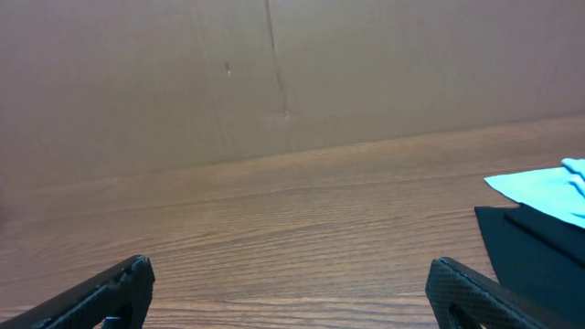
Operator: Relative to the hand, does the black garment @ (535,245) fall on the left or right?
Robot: right
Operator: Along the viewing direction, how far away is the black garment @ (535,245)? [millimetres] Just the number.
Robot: 300
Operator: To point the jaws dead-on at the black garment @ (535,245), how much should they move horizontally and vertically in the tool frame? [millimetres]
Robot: right by 249, down by 130
